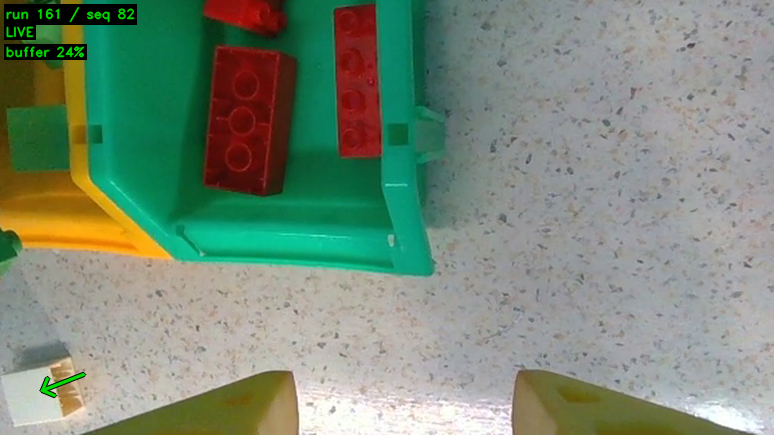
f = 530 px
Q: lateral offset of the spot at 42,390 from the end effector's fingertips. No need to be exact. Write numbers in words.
Left twenty centimetres.
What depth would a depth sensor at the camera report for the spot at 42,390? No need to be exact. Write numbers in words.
Thirty centimetres.
